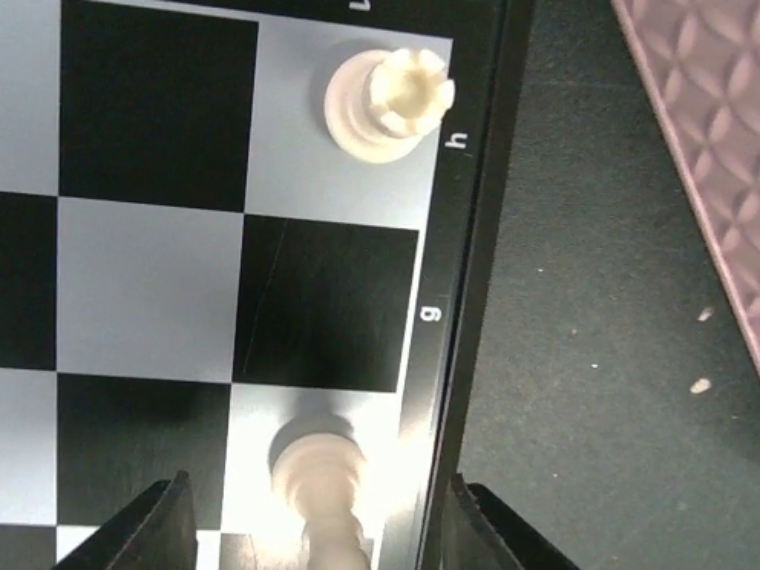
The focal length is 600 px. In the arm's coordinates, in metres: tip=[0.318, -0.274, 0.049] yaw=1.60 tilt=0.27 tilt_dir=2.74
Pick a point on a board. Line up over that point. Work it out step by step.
Board: pixel (112, 259)
Spot straight below the gripper: (322, 513)
Gap right in the image ≈ -0.035 m
Gap up in the image ≈ 0.038 m
Image right, in the arm's axes = (cos(yaw), sin(yaw)) = (cos(1.60), sin(1.60)) = (-0.029, 1.000)
Image up, in the arm's axes = (-sin(yaw), cos(yaw)) = (-1.000, -0.029)
Move = gap right × image right + gap up × image up = -0.035 × (-0.029, 1.000) + 0.038 × (-1.000, -0.029) = (-0.037, -0.036) m
New position = tip + move = (0.318, -0.274) + (-0.037, -0.036) = (0.281, -0.310) m
Distance to move = √((-0.037)² + (-0.036)²) = 0.052 m
Lined up to begin with (within 0.02 m)? 0.052 ≥ 0.02, so no
